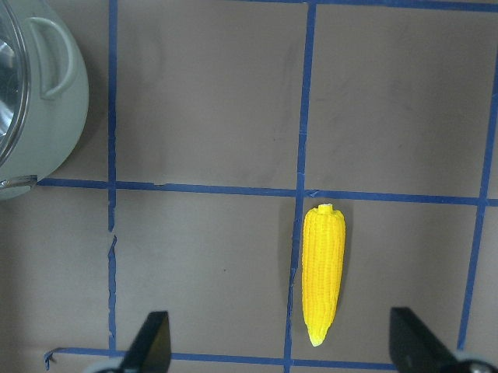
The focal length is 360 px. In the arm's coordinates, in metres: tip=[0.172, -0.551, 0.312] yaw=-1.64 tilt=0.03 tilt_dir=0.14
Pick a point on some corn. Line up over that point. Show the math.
Corn: at (324, 235)
Going straight down, the gripper lands at: (263, 214)
Offset right in the image ≈ 0.070 m
Offset up in the image ≈ -0.019 m
Image right, in the arm's axes = (cos(yaw), sin(yaw)) = (cos(-1.64), sin(-1.64)) = (-0.069, -0.998)
Image up, in the arm's axes = (-sin(yaw), cos(yaw)) = (0.998, -0.069)
Move = offset right × image right + offset up × image up = 0.070 × (-0.069, -0.998) + (-0.019) × (0.998, -0.069) = (-0.024, -0.069) m
Goal = tip + move = (0.172, -0.551) + (-0.024, -0.069) = (0.148, -0.620) m
Distance to move = √((-0.024)² + (-0.069)²) = 0.073 m
Already lined up (within 0.02 m)? 0.073 ≥ 0.02, so no
